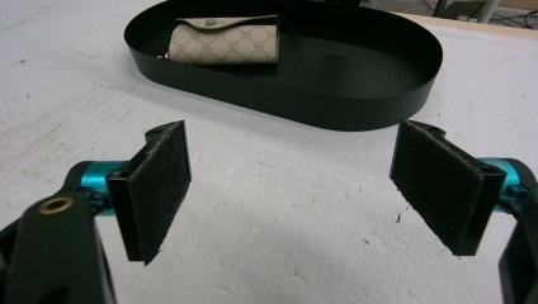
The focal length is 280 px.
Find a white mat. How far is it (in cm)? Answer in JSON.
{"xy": [286, 252], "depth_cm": 14.1}
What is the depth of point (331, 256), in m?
0.138
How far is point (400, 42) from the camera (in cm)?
26.9
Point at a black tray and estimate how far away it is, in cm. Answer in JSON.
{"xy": [354, 100], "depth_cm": 18.2}
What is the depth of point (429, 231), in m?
0.145
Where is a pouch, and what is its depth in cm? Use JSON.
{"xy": [226, 42], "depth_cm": 24.8}
